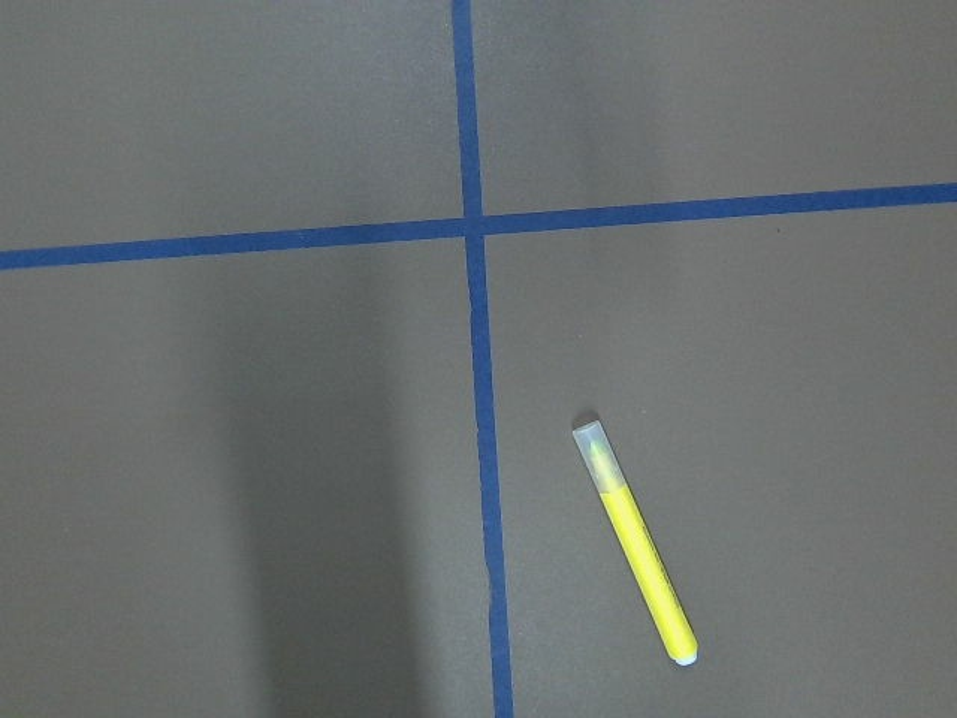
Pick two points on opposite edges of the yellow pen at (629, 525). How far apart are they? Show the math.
True span ≈ 13.8 cm
Edges: (586, 425), (689, 663)
Apparent span = √((689 − 586)² + (663 − 425)²) = 259 px
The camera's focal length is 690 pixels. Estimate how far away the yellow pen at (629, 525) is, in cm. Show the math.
Depth = focal length × true span / apparent span = 690 × 13.8 / 259 = 36.8 cm
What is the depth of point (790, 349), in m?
0.37
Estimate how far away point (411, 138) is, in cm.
36.8
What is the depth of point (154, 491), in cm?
37.5
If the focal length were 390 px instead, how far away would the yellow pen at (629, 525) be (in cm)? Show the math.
Depth = focal length × true span / apparent span = 390 × 13.8 / 259 = 20.8 cm
